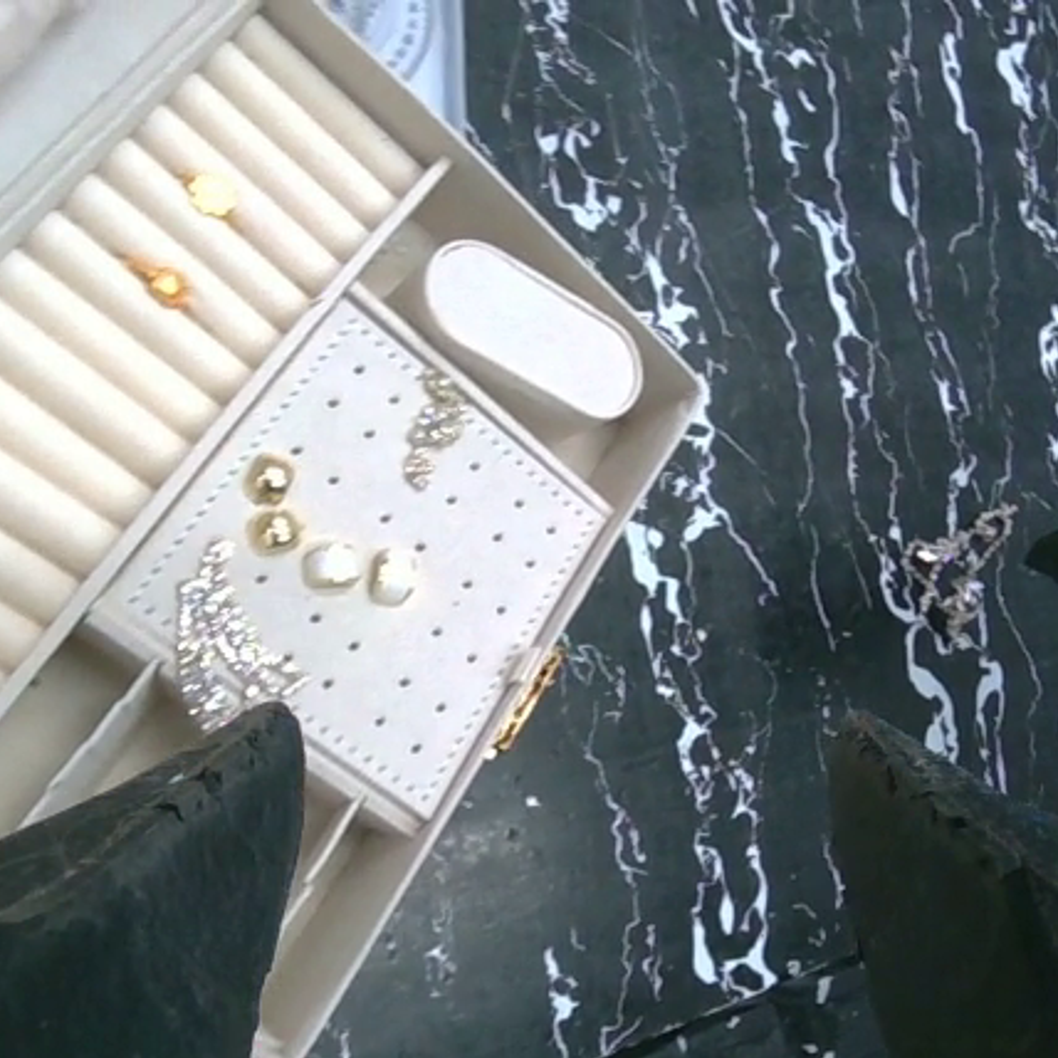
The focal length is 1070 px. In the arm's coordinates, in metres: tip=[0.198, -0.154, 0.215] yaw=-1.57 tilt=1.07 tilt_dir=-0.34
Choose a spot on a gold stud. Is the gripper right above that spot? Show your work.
Gold stud: pixel (268, 483)
Going straight down, the gripper lands at: (210, 719)
Error right in the picture ≈ -0.005 m (measured in the arm's xy plane; from this camera angle, the point appears right of the landing spot)
Error up in the picture ≈ 0.059 m
Picture right, in the arm's axes = (cos(yaw), sin(yaw)) = (cos(-1.57), sin(-1.57)) = (0.001, -1.000)
Picture up, in the arm's axes = (-sin(yaw), cos(yaw)) = (1.000, 0.001)
Move = error right · picture right + error up · picture up = -0.005 · (0.001, -1.000) + 0.059 · (1.000, 0.001) = (0.059, 0.005) m
New position = tip + move = (0.198, -0.154) + (0.059, 0.005) = (0.257, -0.149) m
Distance to move = √(0.059² + 0.005²) = 0.059 m
Lined up (within 0.02 m)? 0.059 ≥ 0.02, so no
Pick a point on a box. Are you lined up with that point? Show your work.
Box: pixel (85, 431)
Going straight down, the gripper lands at: (210, 719)
Error right in the picture ≈ -0.046 m
Error up in the picture ≈ 0.069 m
Picture right, in the arm's axes = (cos(yaw), sin(yaw)) = (cos(-1.57), sin(-1.57)) = (0.001, -1.000)
Picture up, in the arm's axes = (-sin(yaw), cos(yaw)) = (1.000, 0.001)
Move = error right · picture right + error up · picture up = -0.046 · (0.001, -1.000) + 0.069 · (1.000, 0.001) = (0.069, 0.046) m
New position = tip + move = (0.198, -0.154) + (0.069, 0.046) = (0.267, -0.108) m
Distance to move = √(0.069² + 0.046²) = 0.083 m
Lined up (within 0.02 m)? 0.083 ≥ 0.02, so no
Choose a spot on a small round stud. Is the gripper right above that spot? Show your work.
Small round stud: pixel (332, 567)
Going straight down, the gripper lands at: (210, 719)
Error right in the picture ≈ 0.010 m
Error up in the picture ≈ 0.038 m
Picture right, in the arm's axes = (cos(yaw), sin(yaw)) = (cos(-1.57), sin(-1.57)) = (0.001, -1.000)
Picture up, in the arm's axes = (-sin(yaw), cos(yaw)) = (1.000, 0.001)
Move = error right · picture right + error up · picture up = 0.010 · (0.001, -1.000) + 0.038 · (1.000, 0.001) = (0.038, -0.010) m
New position = tip + move = (0.198, -0.154) + (0.038, -0.010) = (0.236, -0.164) m
Distance to move = √(0.038² + (-0.010)²) = 0.039 m
Lined up (within 0.02 m)? 0.039 ≥ 0.02, so no
